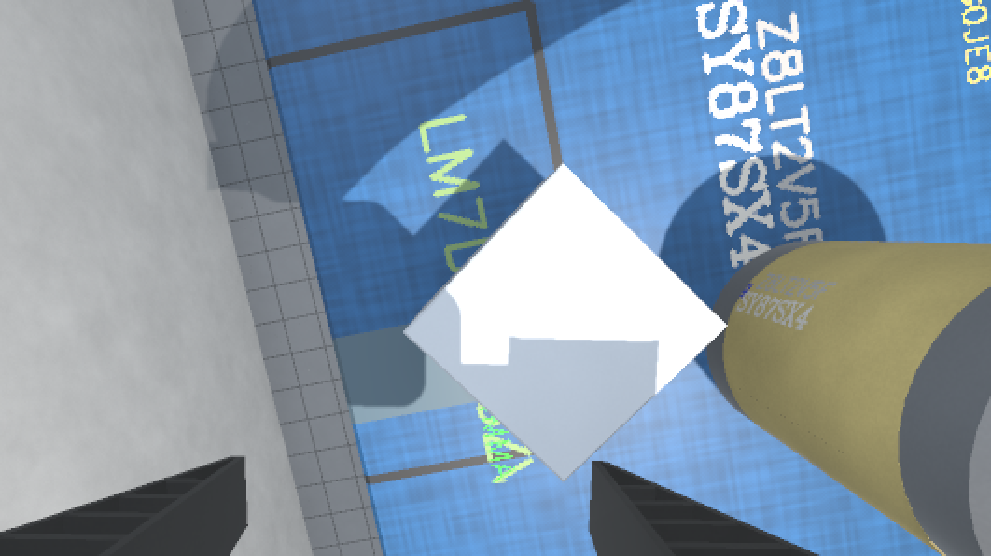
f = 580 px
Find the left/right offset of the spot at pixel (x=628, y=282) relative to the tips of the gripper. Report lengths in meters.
0.051 meters to the right

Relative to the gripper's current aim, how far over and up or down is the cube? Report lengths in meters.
0.035 meters to the right, then 0.037 meters up

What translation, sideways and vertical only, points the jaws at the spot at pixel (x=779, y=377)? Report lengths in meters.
0.093 meters to the right, then 0.022 meters up

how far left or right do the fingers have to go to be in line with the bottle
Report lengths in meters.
0.093 meters to the right

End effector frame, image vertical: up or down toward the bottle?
up

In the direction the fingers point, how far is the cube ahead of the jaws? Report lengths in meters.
0.017 meters

